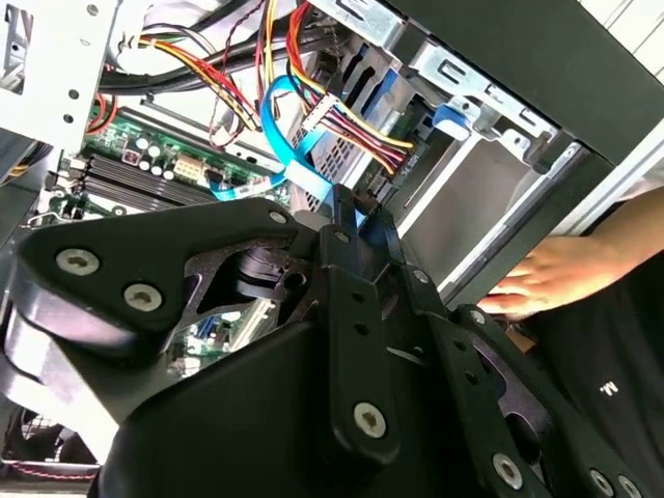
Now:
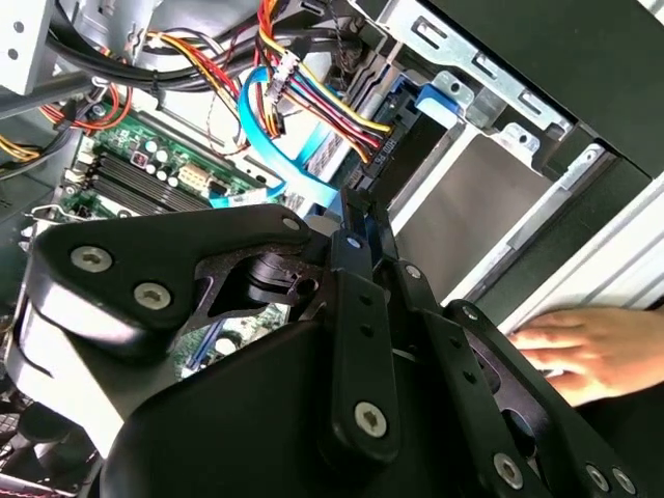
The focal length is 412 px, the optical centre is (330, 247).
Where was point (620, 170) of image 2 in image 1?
[593, 162]
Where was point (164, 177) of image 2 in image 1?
[159, 172]
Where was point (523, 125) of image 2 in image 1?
[518, 130]
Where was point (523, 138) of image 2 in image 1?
[517, 140]
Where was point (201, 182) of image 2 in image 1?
[197, 172]
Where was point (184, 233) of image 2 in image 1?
on the gripper
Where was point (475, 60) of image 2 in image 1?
[487, 90]
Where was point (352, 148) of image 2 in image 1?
[374, 159]
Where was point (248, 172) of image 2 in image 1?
[238, 155]
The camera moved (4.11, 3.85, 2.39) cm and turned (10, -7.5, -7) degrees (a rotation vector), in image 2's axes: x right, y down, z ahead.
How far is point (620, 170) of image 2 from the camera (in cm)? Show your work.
Same point in image 1: (593, 162)
Lens distortion: small
With the camera's turn undone = (593, 162) rotated by (-10, 7.5, 7) degrees = (676, 269)
Shift in y = 269 - 170 = 99 px
Pixels from centre = 269 - 247 = 22 px
Depth = (focal length * move down - pixels from centre * move ahead) / shift = (412 * 3.85 - 22 * 2.39) / 99 = (1586.2 - 52.58) / 99 = 1533.62 / 99 = 15.5 cm
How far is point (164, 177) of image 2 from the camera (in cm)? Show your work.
Same point in image 1: (159, 172)
Lens distortion: small
With the camera's turn undone = (159, 172) rotated by (-10, 7.5, 7) degrees = (227, 230)
Shift in x = 227 - 164 = 63 px
Pixels from centre = 227 - 330 = -103 px
Depth = (focal length * move right - pixels from centre * move ahead) / shift = (412 * 4.11 - (-103) * 2.39) / 63 = (1693.32 - (-246.17)) / 63 = 1939.49 / 63 = 30.8 cm
